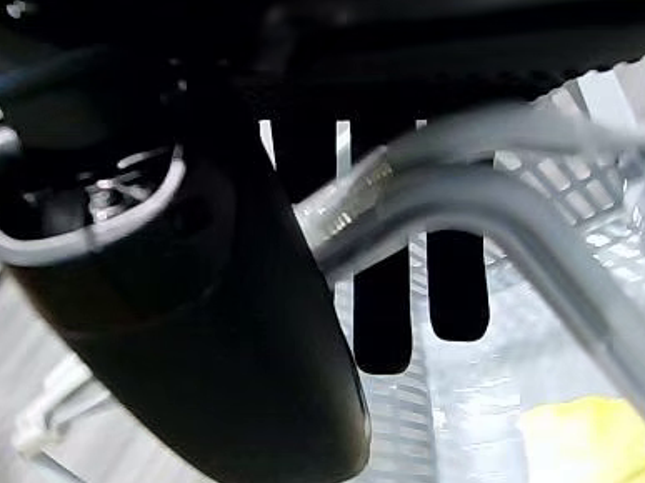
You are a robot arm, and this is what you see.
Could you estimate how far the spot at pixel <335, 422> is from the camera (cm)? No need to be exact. 8 cm
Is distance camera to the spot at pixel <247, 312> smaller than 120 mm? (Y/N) Y
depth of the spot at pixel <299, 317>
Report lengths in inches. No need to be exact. 3 in
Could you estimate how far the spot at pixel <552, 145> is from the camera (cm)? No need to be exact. 12 cm
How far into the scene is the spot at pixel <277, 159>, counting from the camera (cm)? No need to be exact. 11 cm
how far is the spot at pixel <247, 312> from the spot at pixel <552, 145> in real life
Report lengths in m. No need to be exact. 0.09 m
